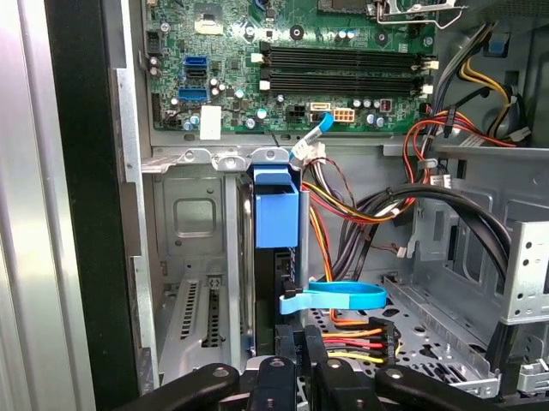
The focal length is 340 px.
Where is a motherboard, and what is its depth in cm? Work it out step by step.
Position in the image: (269, 64)
Opposite edges: (147, 69), (435, 69)
Apparent size = 435 - 147 = 288 px
True size ≈ 24.2 cm
Depth = focal length * true size / apparent size = 340 * 24.2 / 288 = 28.6 cm
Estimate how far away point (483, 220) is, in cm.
23.6
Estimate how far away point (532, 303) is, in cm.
19.3
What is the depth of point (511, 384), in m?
0.196
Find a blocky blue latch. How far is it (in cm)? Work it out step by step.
Position in the image: (277, 194)
Opposite edges: (276, 165), (277, 246)
Apparent size = sqrt((277 - 276)^2 + (246 - 165)^2) = 81 px
True size ≈ 4.0 cm
Depth = focal length * true size / apparent size = 340 * 4.0 / 81 = 16.8 cm
